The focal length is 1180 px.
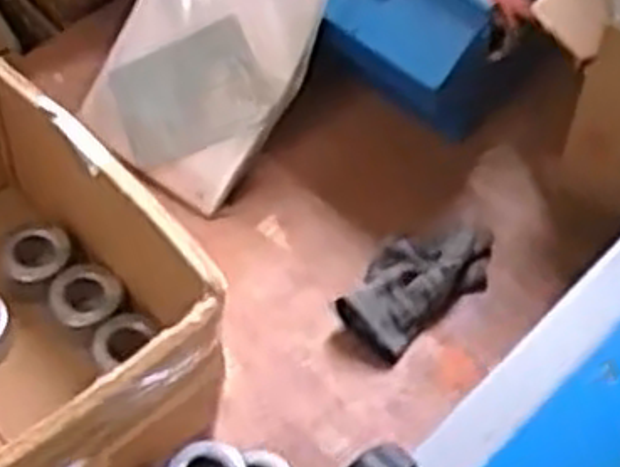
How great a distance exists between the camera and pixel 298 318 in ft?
3.407

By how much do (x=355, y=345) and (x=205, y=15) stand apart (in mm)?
335

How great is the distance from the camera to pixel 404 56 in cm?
102.0

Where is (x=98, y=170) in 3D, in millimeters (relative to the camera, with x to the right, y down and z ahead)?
(-165, -49, 907)

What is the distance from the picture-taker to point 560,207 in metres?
1.098

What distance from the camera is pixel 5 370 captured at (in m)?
0.951

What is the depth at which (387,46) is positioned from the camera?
3.379ft

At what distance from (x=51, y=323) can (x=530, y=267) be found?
43.7 cm

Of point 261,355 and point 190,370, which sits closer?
point 190,370

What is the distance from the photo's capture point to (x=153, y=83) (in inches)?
42.80

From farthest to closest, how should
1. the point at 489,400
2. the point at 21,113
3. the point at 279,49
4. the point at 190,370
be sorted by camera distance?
1. the point at 279,49
2. the point at 21,113
3. the point at 190,370
4. the point at 489,400

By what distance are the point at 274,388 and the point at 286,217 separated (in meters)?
0.176

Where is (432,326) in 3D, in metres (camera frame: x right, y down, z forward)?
(0.105, 0.080, 1.025)

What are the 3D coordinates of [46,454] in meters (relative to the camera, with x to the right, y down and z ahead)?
(-0.174, 0.145, 0.774)

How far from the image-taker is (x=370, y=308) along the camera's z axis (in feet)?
3.244

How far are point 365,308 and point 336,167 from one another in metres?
0.181

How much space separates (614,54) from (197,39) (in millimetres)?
369

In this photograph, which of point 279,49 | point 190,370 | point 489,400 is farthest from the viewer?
point 279,49

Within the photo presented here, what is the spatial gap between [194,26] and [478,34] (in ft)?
0.878

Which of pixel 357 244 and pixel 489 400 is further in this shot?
pixel 357 244

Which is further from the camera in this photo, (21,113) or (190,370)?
(21,113)

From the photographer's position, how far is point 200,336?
0.839 metres

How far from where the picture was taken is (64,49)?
121.4 centimetres
